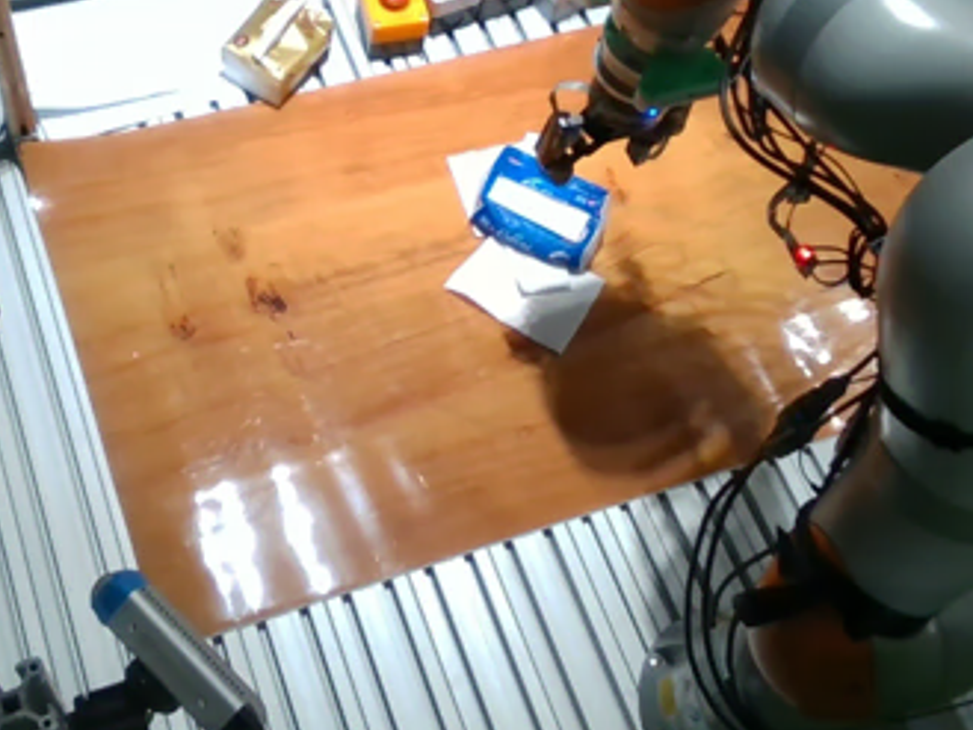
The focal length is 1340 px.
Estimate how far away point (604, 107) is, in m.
1.209
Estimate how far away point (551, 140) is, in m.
1.252
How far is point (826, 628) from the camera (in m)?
0.930
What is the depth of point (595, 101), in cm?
121.9
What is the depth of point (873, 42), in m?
0.823
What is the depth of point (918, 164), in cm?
85.3
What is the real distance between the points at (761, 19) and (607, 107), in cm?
32.1
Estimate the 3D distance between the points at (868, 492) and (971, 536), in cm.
7.2
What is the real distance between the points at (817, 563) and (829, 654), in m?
0.064
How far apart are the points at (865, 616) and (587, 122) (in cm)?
52.5
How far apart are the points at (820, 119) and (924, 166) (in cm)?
7.1
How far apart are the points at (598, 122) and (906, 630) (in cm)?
53.5
